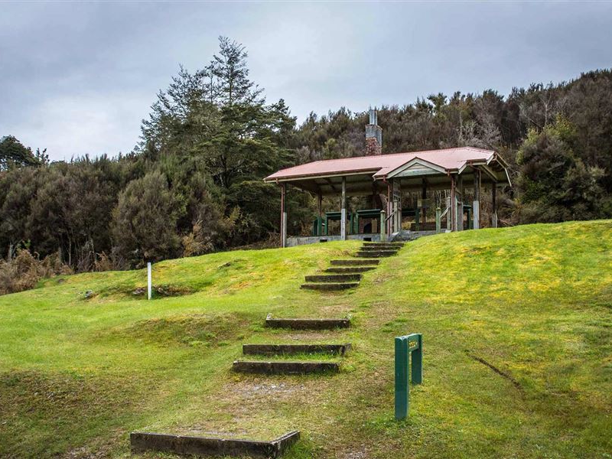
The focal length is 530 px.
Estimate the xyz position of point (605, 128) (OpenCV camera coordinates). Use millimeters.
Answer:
(18317, -6156, 31664)

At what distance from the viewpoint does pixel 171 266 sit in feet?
61.2

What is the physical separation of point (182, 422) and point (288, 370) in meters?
1.89

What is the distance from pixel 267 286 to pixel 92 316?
4.23m

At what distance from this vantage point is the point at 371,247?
58.9 feet

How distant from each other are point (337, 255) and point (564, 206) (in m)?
15.7

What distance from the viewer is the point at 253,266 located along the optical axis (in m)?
16.7

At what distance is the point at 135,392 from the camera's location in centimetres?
721

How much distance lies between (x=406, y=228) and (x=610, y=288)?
18.7m

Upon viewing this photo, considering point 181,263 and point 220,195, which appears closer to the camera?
point 181,263

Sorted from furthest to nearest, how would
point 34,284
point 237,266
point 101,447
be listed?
point 34,284
point 237,266
point 101,447

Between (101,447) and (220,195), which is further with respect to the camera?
(220,195)

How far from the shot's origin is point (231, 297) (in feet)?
41.8

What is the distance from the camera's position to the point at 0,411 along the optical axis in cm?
700

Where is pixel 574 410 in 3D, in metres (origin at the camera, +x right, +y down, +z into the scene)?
(2.88, 1.94, 5.56)

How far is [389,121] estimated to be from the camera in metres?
46.8

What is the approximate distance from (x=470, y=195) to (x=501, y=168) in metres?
10.6

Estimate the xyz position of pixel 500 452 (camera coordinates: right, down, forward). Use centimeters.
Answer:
(176, 202, 473)

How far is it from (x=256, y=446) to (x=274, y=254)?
1329 cm

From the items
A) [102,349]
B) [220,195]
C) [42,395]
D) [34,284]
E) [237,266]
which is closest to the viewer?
[42,395]

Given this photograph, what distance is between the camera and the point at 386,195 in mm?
27202

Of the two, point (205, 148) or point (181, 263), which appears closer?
point (181, 263)

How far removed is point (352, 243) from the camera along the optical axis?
1983 centimetres
